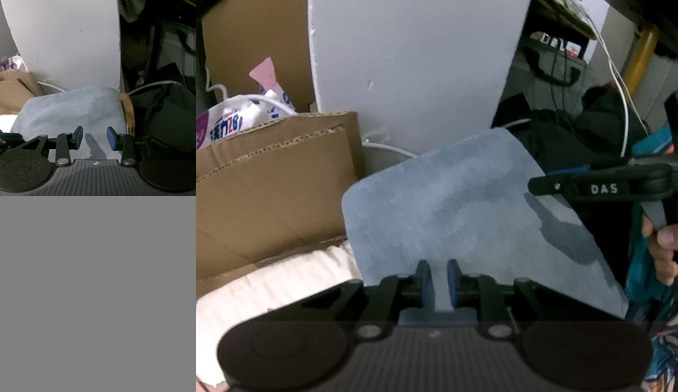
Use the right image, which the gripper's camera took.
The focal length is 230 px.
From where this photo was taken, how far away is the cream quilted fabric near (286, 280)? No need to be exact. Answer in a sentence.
In camera coordinates, the cream quilted fabric near (286, 280) has a depth of 0.28 meters.

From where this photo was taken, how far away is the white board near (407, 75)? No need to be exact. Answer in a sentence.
In camera coordinates, the white board near (407, 75) has a depth of 0.23 meters.

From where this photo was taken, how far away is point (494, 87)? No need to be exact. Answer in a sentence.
In camera coordinates, point (494, 87) has a depth of 0.30 meters.

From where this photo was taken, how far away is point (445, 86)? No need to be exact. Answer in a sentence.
In camera coordinates, point (445, 86) has a depth of 0.26 meters.

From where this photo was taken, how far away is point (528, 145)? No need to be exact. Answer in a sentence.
In camera coordinates, point (528, 145) has a depth of 0.38 meters.

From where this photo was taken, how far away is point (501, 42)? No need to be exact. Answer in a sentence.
In camera coordinates, point (501, 42) has a depth of 0.23 meters.

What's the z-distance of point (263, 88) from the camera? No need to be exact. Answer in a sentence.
Point (263, 88) is at a depth of 0.25 meters.

